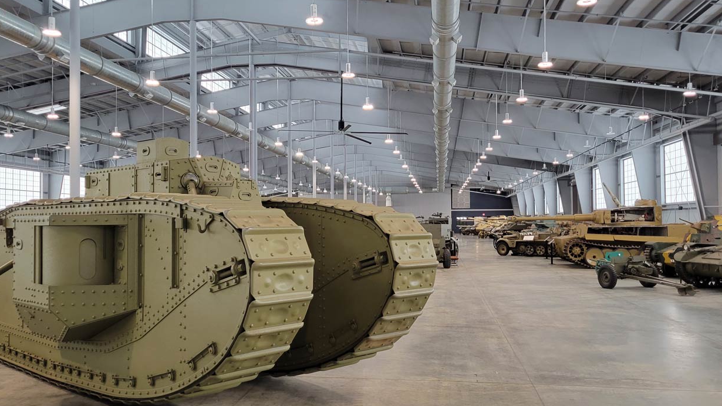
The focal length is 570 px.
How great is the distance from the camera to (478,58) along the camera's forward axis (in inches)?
868

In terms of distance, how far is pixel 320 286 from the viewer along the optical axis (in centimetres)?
672

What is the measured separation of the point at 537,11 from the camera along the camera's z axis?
17.3 metres

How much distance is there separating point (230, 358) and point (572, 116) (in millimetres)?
29095

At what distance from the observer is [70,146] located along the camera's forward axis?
41.9 feet

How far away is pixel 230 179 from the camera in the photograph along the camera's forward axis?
733 centimetres

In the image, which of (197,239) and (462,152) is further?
(462,152)

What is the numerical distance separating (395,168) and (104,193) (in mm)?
53191

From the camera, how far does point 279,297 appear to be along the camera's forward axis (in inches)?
182

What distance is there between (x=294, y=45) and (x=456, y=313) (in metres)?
16.4

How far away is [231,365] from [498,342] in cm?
563

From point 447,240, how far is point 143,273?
72.7 ft

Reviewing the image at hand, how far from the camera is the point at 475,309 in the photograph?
1268 centimetres

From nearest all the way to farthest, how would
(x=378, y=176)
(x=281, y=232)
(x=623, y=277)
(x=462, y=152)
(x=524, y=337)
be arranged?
1. (x=281, y=232)
2. (x=524, y=337)
3. (x=623, y=277)
4. (x=462, y=152)
5. (x=378, y=176)

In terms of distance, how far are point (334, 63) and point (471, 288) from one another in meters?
12.6

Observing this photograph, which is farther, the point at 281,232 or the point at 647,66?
the point at 647,66

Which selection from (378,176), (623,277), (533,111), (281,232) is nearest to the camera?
(281,232)

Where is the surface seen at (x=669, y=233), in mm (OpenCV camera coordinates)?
(11290, 1133, 21573)

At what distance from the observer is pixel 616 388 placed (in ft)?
22.0

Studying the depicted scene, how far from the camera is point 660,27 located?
18.5 meters

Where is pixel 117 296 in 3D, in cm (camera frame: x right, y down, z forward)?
(-247, 95, 568)

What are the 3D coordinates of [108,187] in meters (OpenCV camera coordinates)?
(-3.39, -0.21, 7.53)

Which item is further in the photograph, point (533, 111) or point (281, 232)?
point (533, 111)
